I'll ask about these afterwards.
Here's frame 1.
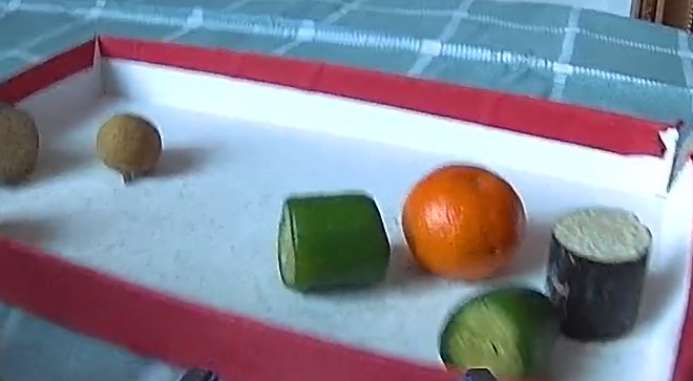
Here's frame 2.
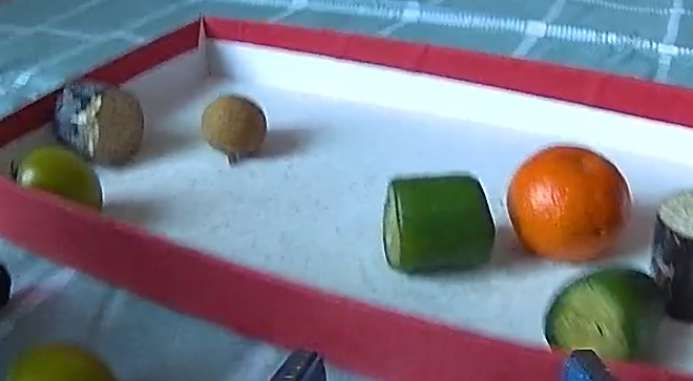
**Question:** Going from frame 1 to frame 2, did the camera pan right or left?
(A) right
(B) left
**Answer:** (B)

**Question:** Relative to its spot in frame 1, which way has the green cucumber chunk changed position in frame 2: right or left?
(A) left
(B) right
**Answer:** (B)

